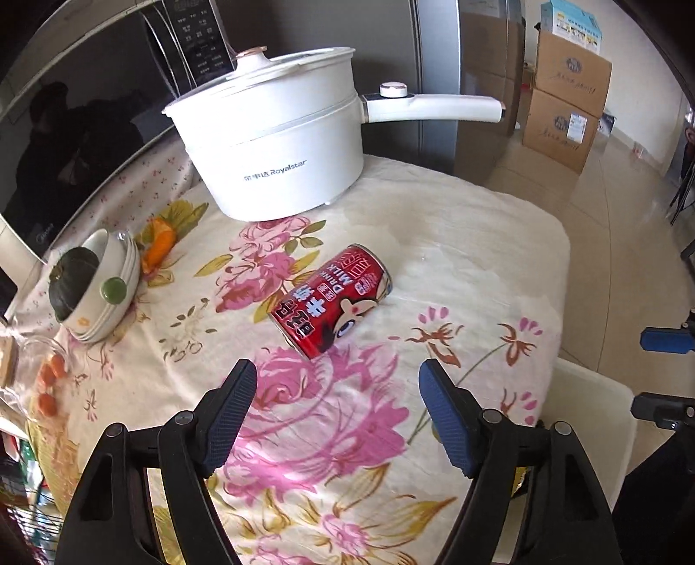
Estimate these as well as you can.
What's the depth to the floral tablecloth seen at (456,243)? 24.7 cm
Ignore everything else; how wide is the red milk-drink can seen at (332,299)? 4.7 cm
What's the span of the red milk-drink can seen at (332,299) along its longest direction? 8.6 cm
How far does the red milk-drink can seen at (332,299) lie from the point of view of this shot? 17.9 cm
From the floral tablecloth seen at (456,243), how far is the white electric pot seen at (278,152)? 19.6 cm
